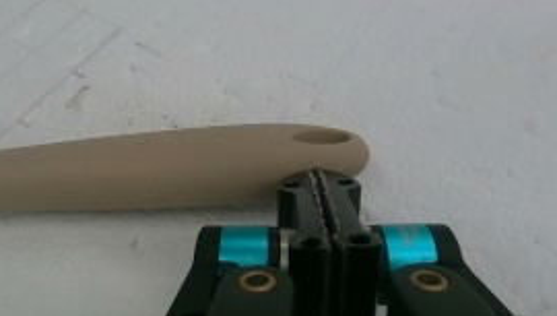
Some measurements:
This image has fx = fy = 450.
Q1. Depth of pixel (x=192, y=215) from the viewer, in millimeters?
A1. 110 mm

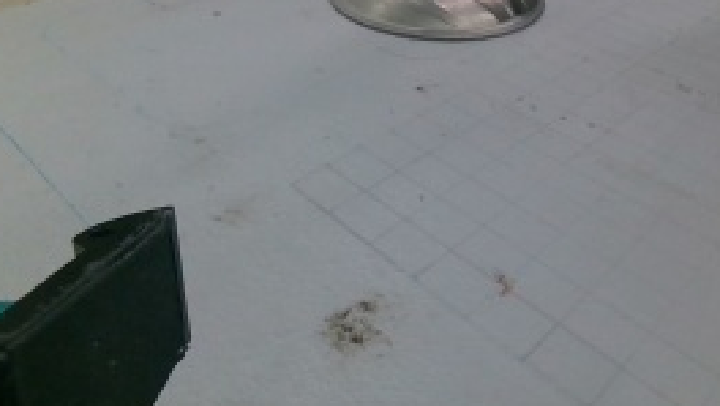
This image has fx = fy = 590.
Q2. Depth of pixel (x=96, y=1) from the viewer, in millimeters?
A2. 401 mm

